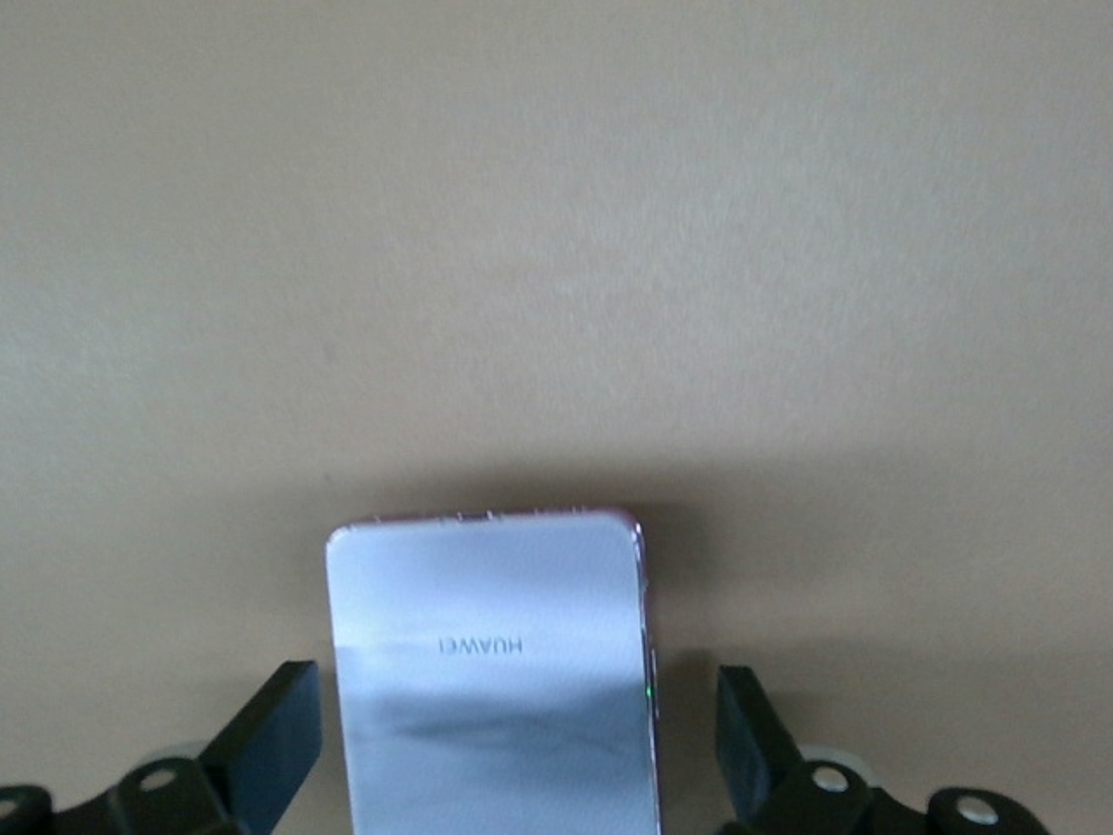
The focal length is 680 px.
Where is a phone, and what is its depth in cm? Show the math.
Location: (493, 639)
Edge pixels: (338, 681), (652, 671)
Apparent size = √((652 - 338)² + (681 - 671)²) = 314 px
Real size ≈ 7.2 cm
Distance = focal length × real size / apparent size = 680 × 7.2 / 314 = 15.6 cm
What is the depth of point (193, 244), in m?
0.168
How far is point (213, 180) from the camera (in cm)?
16.7
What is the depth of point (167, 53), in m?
0.166
